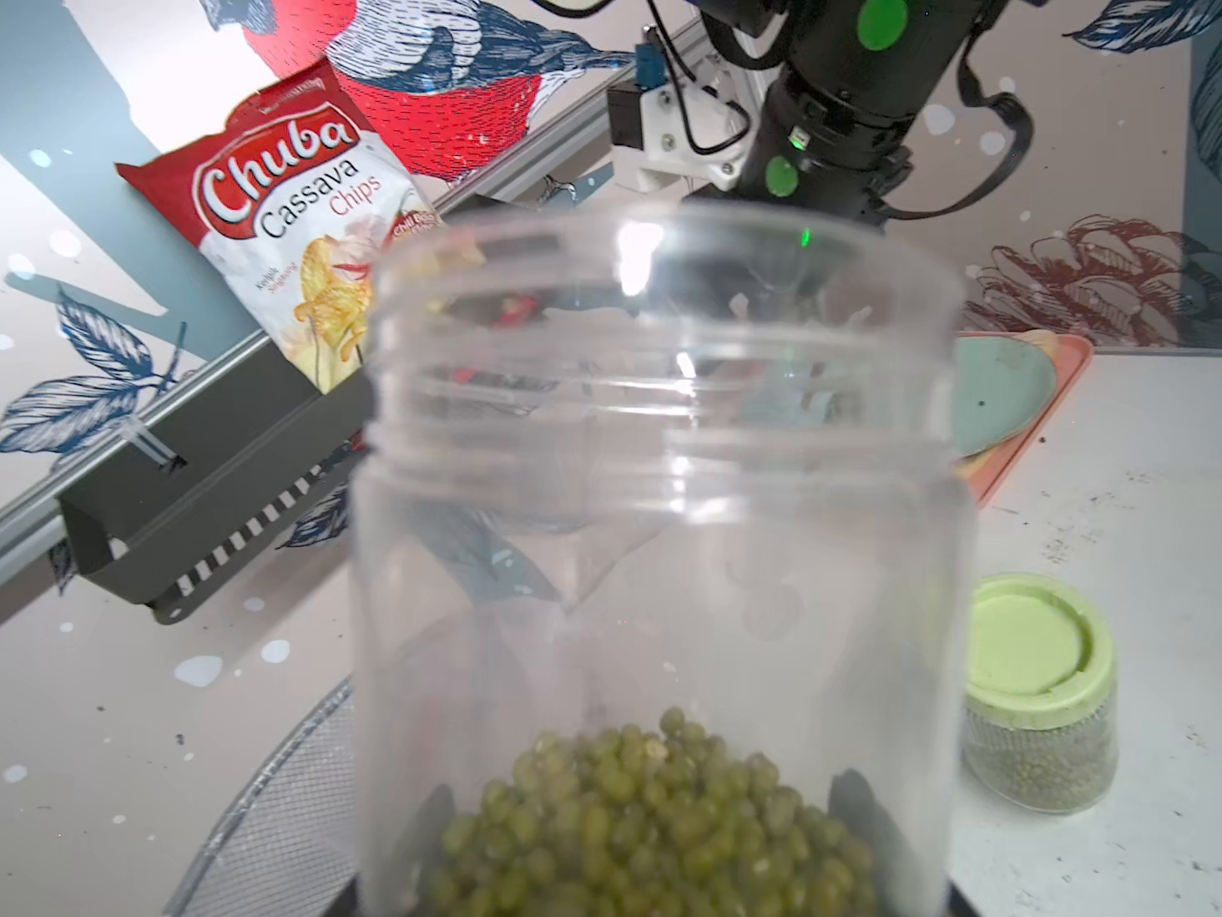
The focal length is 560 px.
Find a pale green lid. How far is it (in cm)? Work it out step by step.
Position in the image: (1037, 635)
Opposite edges: (1039, 729), (1044, 577)
Size in the image = sqrt((1044 - 1039)^2 + (729 - 577)^2) = 152 px
Actual size: about 7.7 cm
Depth = focal length * actual size / size in the image = 560 * 7.7 / 152 = 28.4 cm
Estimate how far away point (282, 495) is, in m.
0.400
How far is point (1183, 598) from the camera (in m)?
0.392
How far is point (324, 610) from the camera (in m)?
0.583
